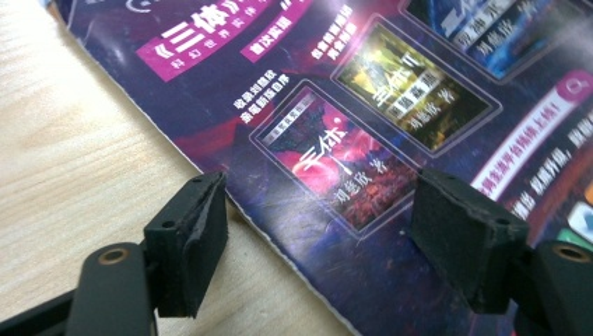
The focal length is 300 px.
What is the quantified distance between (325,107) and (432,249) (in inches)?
2.60

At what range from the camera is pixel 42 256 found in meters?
0.100

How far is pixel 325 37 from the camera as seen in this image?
0.145 meters

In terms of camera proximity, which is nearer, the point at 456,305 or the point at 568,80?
the point at 456,305

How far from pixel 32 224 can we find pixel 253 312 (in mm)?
83

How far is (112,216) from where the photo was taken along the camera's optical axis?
0.109 metres

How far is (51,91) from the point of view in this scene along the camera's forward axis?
13.4 centimetres

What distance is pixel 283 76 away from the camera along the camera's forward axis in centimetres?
13.1

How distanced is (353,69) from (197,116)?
0.231 ft

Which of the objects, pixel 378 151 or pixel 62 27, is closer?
pixel 378 151

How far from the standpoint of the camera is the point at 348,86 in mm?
130

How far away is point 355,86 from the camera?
130mm

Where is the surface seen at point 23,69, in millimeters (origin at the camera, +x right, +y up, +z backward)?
(-126, 45, -139)

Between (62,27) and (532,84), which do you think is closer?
(532,84)

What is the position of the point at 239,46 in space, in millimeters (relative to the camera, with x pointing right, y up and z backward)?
(-27, 59, -147)

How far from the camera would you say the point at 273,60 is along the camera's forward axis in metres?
0.137

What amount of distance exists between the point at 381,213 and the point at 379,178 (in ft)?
0.041

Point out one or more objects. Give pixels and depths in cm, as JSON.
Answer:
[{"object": "printed cover", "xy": [378, 98], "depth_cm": 12.7}]
